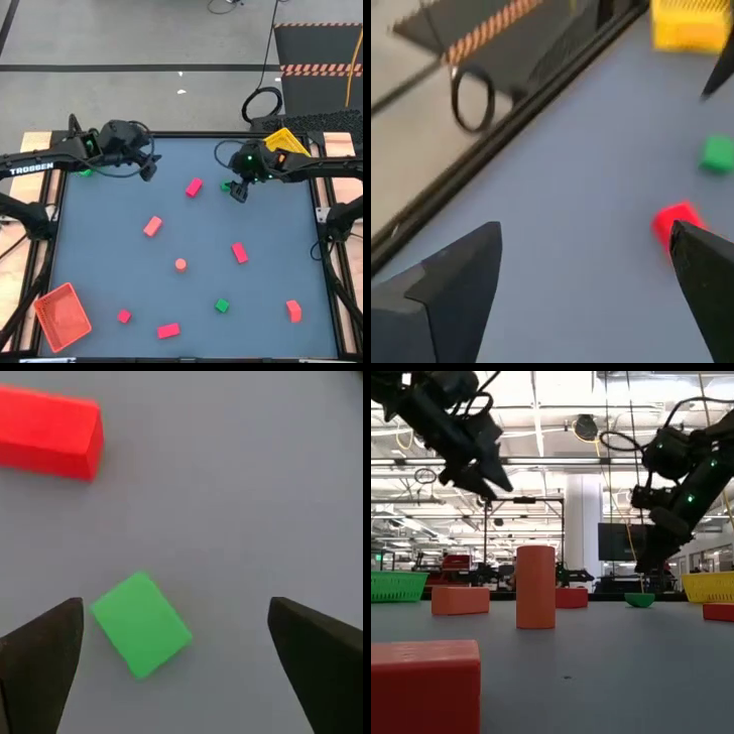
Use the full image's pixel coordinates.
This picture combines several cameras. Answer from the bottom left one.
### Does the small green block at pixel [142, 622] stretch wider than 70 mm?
No.

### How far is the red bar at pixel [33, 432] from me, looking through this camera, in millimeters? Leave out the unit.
158

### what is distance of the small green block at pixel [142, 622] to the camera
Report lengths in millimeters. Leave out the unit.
145

